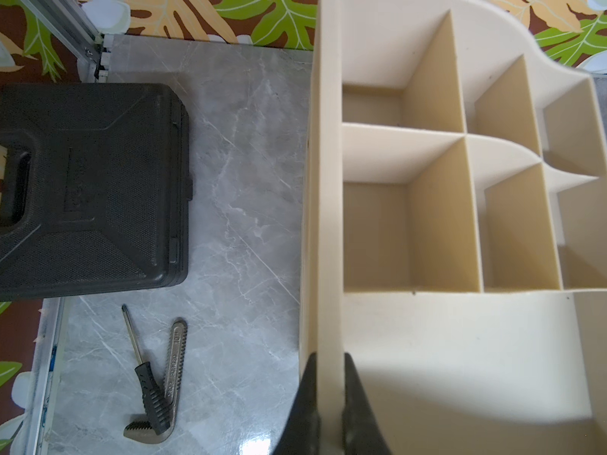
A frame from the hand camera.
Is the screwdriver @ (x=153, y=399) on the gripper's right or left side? left
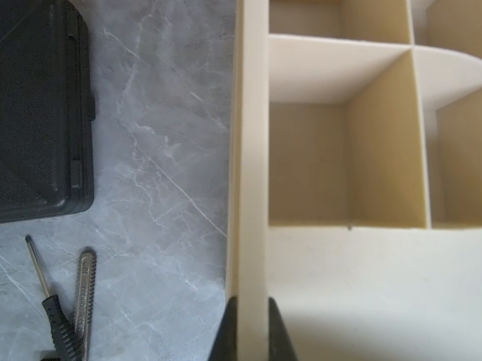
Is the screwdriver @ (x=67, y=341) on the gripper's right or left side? left
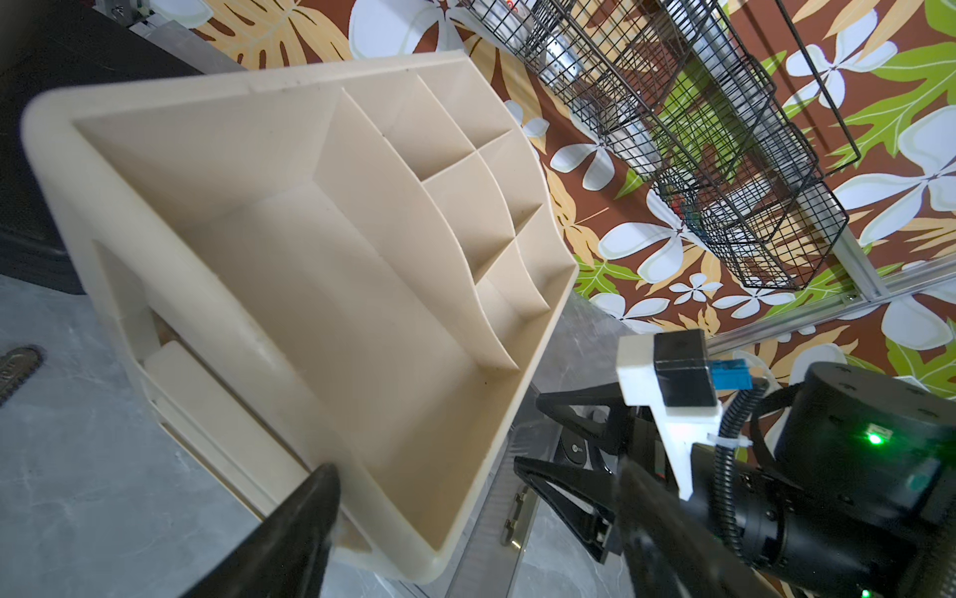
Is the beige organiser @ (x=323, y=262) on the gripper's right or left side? left
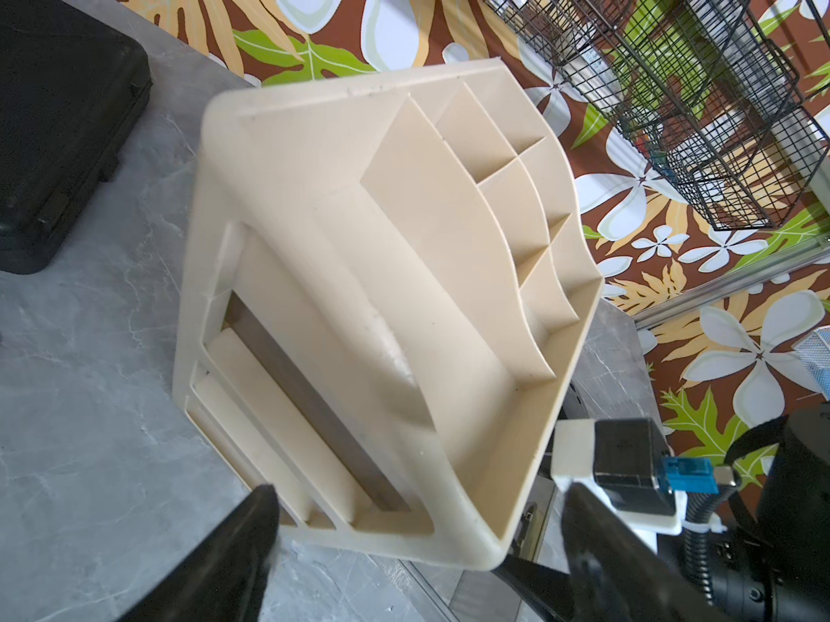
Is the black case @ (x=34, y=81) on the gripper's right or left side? left
